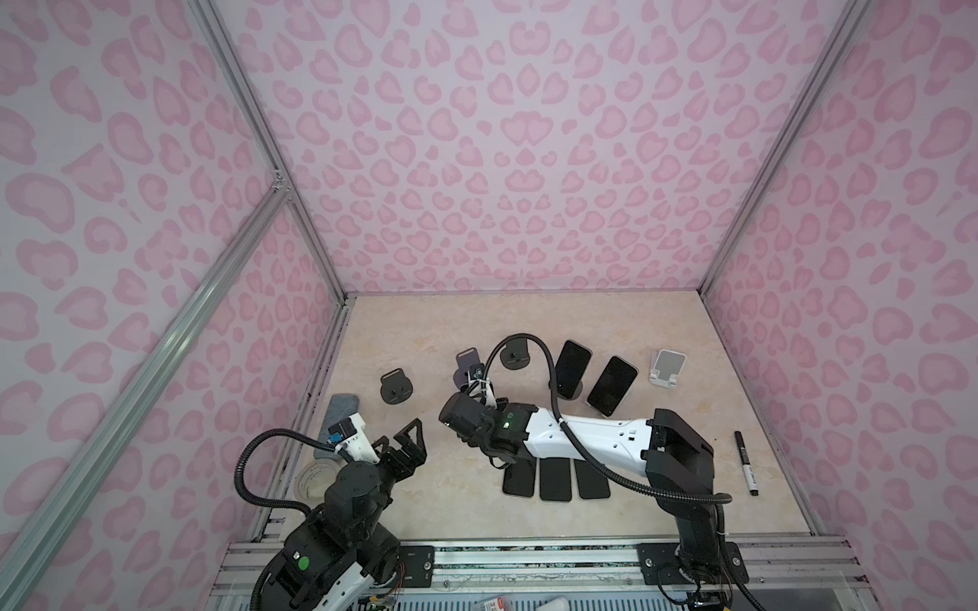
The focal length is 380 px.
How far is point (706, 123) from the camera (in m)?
0.878
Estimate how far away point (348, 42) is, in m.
0.755
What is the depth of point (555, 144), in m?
0.915
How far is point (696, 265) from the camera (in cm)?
120.1
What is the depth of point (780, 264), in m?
0.957
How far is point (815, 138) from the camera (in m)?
0.837
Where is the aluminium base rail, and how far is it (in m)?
(491, 564), 0.761 m
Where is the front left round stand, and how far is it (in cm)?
(395, 388), 96.1 cm
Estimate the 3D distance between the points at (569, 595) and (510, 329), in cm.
66.5
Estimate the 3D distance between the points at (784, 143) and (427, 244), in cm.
92.4
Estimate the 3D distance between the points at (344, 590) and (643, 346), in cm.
89.7
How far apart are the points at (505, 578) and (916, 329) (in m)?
0.853
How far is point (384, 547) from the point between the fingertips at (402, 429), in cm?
19.7
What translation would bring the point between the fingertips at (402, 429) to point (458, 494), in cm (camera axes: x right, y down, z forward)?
9.5, 17.3, 10.8
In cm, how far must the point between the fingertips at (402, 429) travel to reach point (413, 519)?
22.5
